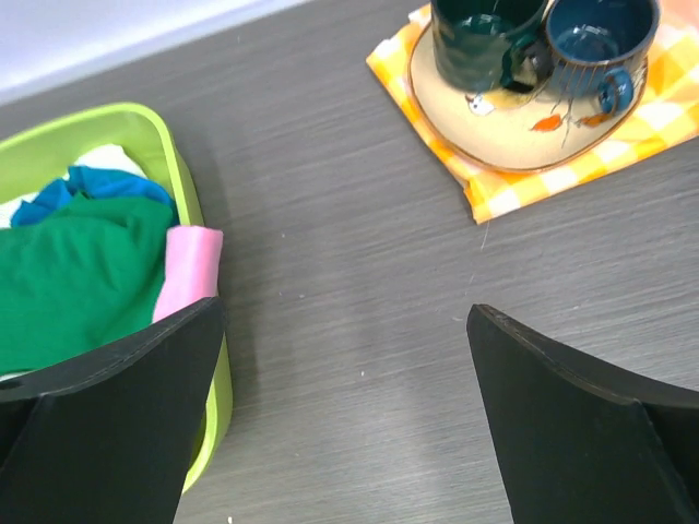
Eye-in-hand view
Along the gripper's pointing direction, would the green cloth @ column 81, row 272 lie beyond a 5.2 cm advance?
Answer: yep
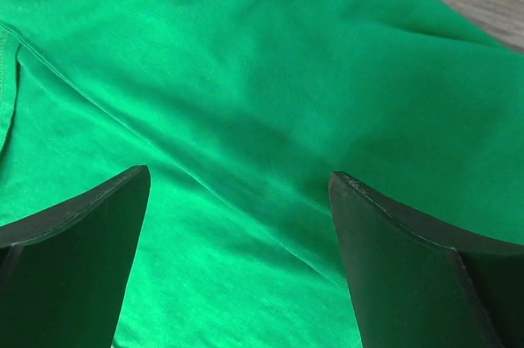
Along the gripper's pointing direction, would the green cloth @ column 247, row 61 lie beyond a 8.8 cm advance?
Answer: nope
